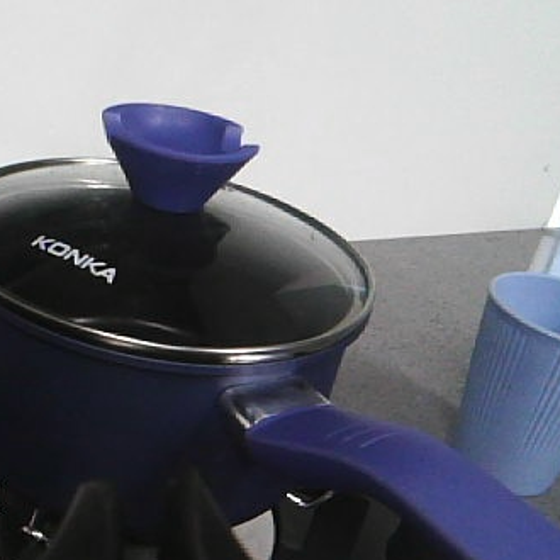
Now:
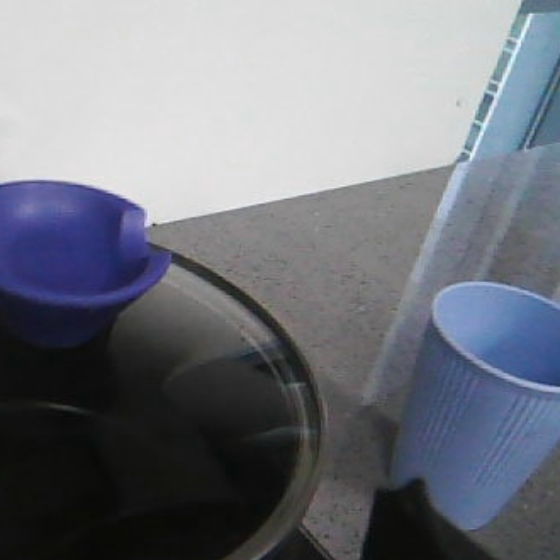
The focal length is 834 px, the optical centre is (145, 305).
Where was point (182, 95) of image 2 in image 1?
[284, 132]
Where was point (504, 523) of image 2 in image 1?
[558, 495]
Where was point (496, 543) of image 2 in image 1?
[547, 509]
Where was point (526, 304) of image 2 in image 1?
out of view
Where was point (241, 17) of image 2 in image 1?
[340, 68]
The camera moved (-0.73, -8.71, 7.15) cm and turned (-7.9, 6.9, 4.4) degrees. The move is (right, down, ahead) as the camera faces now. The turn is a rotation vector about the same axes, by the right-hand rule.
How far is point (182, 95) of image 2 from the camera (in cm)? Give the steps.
In image 1: (284, 132)
Lens distortion: small
Corrected for the turn = (284, 132) rotated by (7.9, -6.9, -4.4) degrees = (167, 4)
Disparity in y = 4 - 95 = -91 px
Pixels from centre = 4 - 305 = -301 px
Depth = (focal length * move down - pixels from centre * move ahead) / disparity = (834 * (-8.71) - (-301) * 7.15) / (-91) = (-7264.14 - (-2152.15)) / (-91) = -5111.99 / (-91) = 56.2 cm
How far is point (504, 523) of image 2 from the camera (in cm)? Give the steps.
In image 1: (558, 495)
Lens distortion: small
Corrected for the turn = (558, 495) rotated by (7.9, -6.9, -4.4) degrees = (441, 344)
Disparity in y = 344 - 523 = -179 px
Pixels from centre = 344 - 305 = 39 px
Depth = (focal length * move down - pixels from centre * move ahead) / disparity = (834 * (-8.71) - 39 * 7.15) / (-179) = (-7264.14 - 278.85) / (-179) = -7542.99 / (-179) = 42.1 cm
